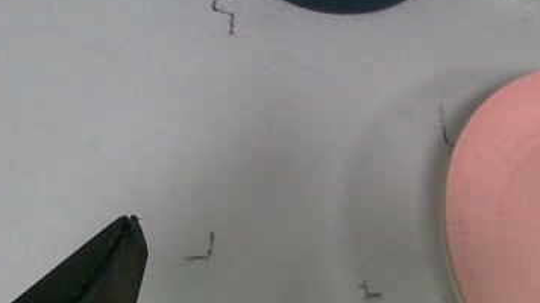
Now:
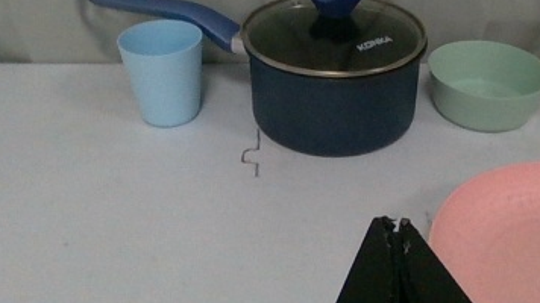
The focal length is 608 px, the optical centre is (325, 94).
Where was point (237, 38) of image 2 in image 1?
out of view
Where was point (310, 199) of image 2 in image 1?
[297, 74]
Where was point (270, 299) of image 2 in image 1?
[239, 218]
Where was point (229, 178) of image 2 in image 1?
[195, 32]
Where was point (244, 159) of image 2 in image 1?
[216, 6]
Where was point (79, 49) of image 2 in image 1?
out of view
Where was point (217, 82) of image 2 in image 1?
out of view
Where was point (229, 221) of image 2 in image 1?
[192, 100]
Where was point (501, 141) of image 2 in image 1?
[539, 11]
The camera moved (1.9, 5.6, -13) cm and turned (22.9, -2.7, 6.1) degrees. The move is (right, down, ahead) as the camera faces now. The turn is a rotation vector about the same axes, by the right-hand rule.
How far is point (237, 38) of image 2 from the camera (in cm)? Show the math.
Match in image 1: out of view, so can't triangulate
Depth ≈ 57.7 cm
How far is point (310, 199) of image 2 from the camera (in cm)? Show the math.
Match in image 1: (297, 74)
Lens distortion: small
Corrected for the turn = (297, 74) rotated by (-22.9, 2.7, -6.1) degrees = (337, 329)
Disparity in y = 329 − 199 = 130 px
Pixels from centre = 329 − 94 = 235 px
Depth = (focal length × move down − pixels from centre × move ahead) / disparity = (608 × 5.6 − 235 × (-13)) / 130 = (3404.8 − (-3055)) / 130 = 6459.8 / 130 = 49.7 cm
